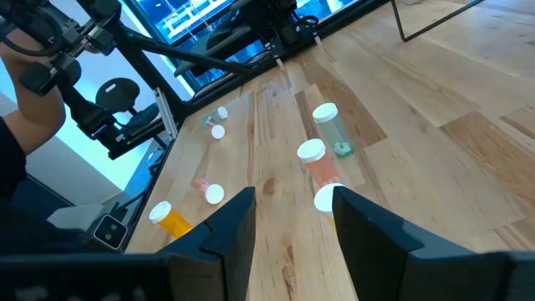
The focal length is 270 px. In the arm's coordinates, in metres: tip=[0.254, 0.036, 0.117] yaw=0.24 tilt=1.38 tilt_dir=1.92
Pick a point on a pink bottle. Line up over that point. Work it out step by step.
Pink bottle: at (313, 155)
Spot straight below the gripper: below the picture
Gap right in the picture ≈ -0.008 m
Gap up in the picture ≈ 0.118 m
Picture right, in the arm's axes = (cos(yaw), sin(yaw)) = (cos(0.24), sin(0.24)) = (0.971, 0.238)
Picture up, in the arm's axes = (-sin(yaw), cos(yaw)) = (-0.238, 0.971)
Move = gap right * picture right + gap up * picture up = -0.008 * (0.971, 0.238) + 0.118 * (-0.238, 0.971) = (-0.036, 0.113) m
New position = tip + move = (0.254, 0.036) + (-0.036, 0.113) = (0.218, 0.149) m
Length of the move = sqrt((-0.036)^2 + 0.113^2) = 0.119 m
Lined up before the move (within 0.02 m)? 0.119 >= 0.02, so no
